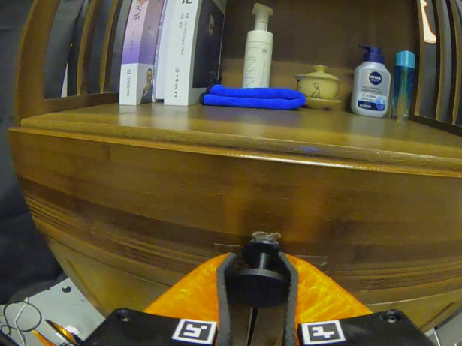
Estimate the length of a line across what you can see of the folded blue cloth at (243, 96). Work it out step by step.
Physical size ~ 13.4 cm
Edge pixels: (204, 94), (305, 100)
Apparent size = sqrt((305 - 204)**2 + (100 - 94)**2) = 101 px
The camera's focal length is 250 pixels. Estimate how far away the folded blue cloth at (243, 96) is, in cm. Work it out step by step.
Distance = focal length * physical size / apparent size = 250 * 13.4 / 101 = 33.2 cm
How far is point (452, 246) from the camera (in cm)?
13.5
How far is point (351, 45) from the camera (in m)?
0.414
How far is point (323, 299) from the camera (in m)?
0.087
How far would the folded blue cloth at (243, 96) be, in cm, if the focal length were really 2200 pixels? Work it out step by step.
Distance = focal length * physical size / apparent size = 2200 * 13.4 / 101 = 291.9 cm
